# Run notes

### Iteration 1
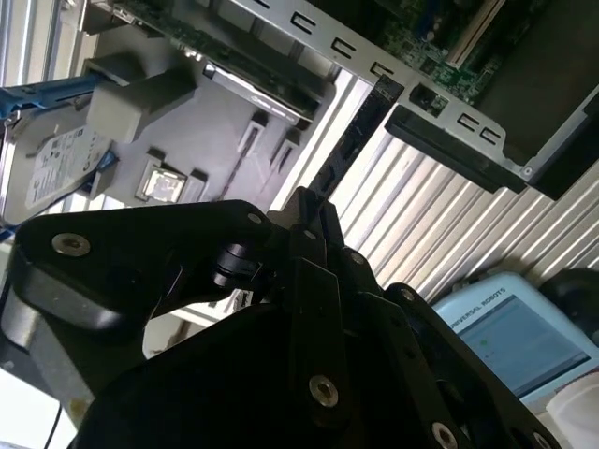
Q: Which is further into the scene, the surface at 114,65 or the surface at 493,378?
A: The surface at 114,65 sits farther back.
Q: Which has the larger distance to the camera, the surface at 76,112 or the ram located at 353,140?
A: The surface at 76,112 is the farther one.
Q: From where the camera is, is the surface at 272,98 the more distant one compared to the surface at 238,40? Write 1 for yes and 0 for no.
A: 0
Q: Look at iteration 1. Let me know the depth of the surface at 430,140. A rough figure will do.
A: Depth: 9 inches.

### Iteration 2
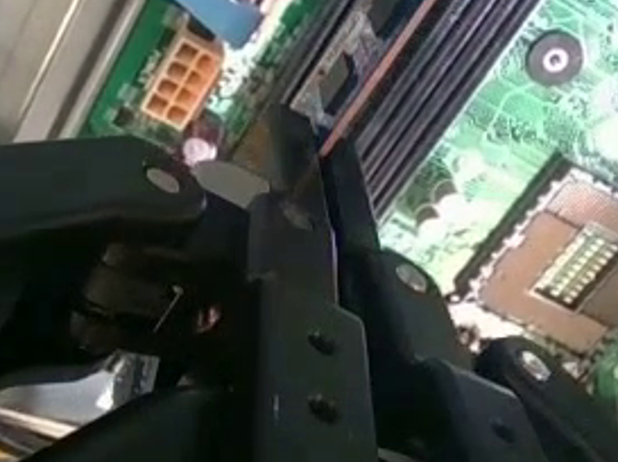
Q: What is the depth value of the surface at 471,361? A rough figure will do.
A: Depth: 5 inches.
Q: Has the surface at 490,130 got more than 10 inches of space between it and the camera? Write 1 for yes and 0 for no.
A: 0

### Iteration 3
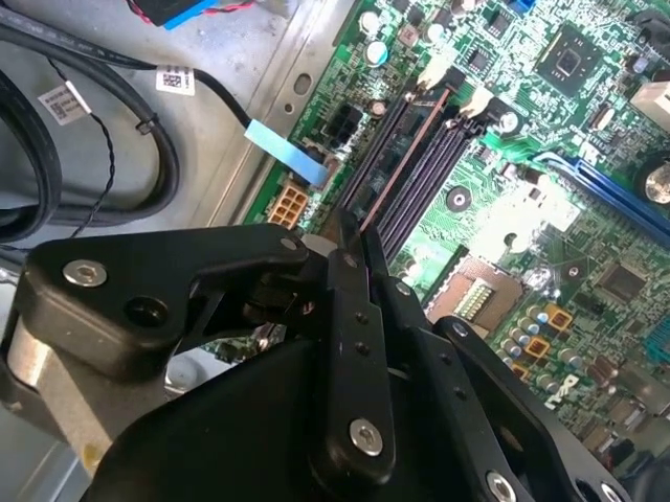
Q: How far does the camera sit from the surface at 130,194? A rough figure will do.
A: The depth is 7 inches.
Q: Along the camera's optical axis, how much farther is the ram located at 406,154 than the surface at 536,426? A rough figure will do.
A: The gap is 3 inches.
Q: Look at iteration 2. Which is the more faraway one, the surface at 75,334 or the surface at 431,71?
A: the surface at 431,71

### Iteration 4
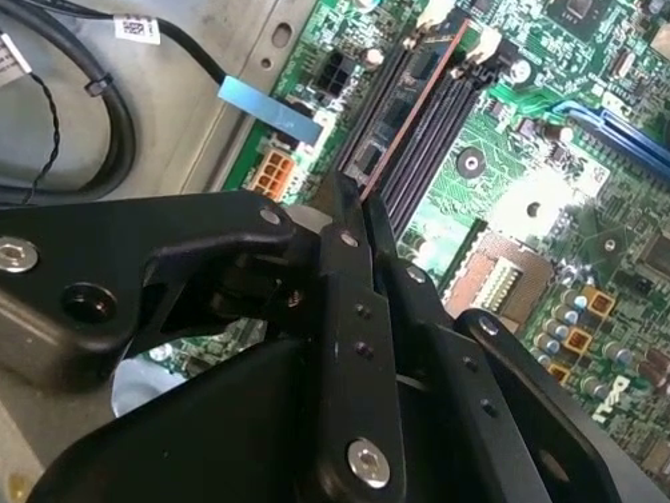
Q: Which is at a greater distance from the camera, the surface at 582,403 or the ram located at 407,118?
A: My answer is the surface at 582,403.
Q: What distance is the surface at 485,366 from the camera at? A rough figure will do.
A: It's roughly 4 inches from the lens.
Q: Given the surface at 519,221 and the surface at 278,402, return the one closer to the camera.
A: Closer: the surface at 278,402
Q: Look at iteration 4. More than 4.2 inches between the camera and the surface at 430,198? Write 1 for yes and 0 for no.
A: 1
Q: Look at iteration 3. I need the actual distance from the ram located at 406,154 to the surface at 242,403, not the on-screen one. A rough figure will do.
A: My estimate is 5 inches.
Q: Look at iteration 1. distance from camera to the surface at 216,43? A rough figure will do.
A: Somewhere near 12 inches.
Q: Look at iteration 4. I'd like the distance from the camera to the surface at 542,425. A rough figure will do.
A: The depth is 4 inches.
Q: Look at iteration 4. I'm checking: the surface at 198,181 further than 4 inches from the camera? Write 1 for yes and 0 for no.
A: 1
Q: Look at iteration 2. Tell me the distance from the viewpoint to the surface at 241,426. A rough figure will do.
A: Estimated at 3 inches.
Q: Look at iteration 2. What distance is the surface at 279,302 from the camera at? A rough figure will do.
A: 4 inches or so.
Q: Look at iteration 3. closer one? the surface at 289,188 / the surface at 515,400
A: The surface at 515,400, by the look of it.
